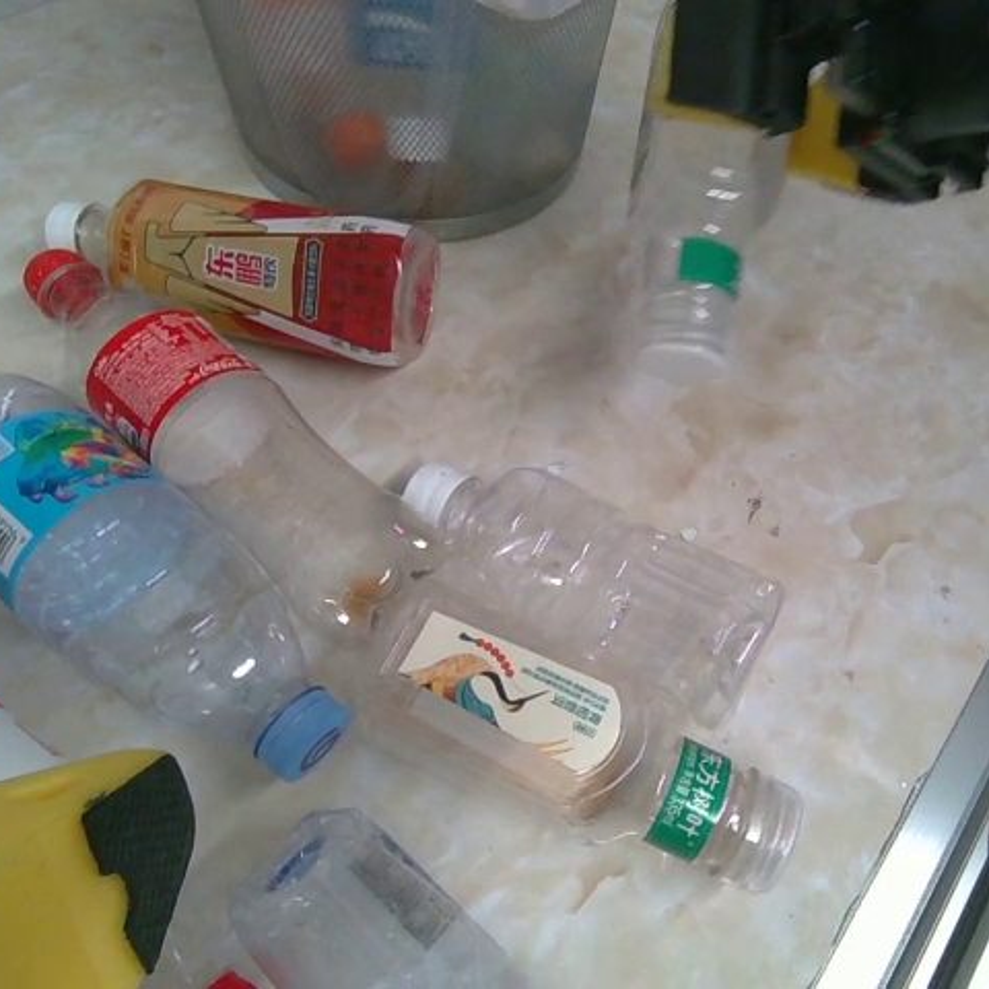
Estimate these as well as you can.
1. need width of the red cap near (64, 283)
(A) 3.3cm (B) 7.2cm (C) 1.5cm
(A) 3.3cm
